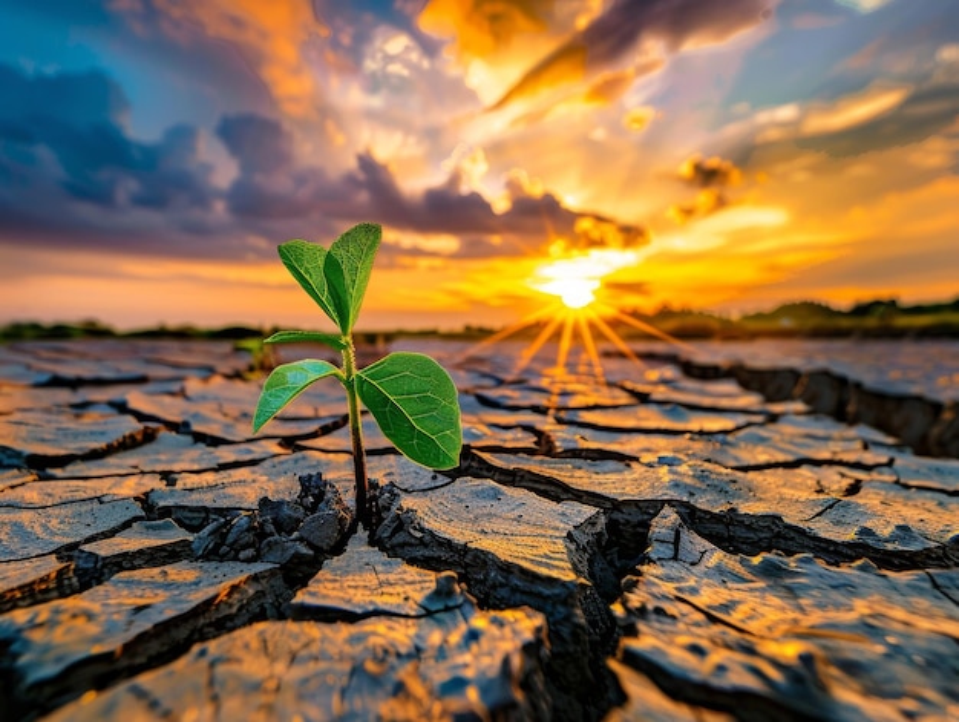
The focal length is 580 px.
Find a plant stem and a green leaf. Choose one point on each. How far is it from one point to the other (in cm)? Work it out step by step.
Plant stem: at (357, 439), depth ≈ 22.8 cm
Green leaf: at (414, 406), depth ≈ 21.2 cm
Gap in the image plane ≈ 2.8 cm
Depth gap = 22.8 - 21.2 = 1.6 cm
Distance = √(gap in the image plane² + depth gap²) = √(2.8² + 1.6²) = 3.2 cm
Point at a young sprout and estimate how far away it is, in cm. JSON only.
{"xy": [379, 383], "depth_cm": 21.6}
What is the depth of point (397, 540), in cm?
22.6
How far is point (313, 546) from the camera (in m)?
0.217
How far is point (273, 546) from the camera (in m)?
0.213
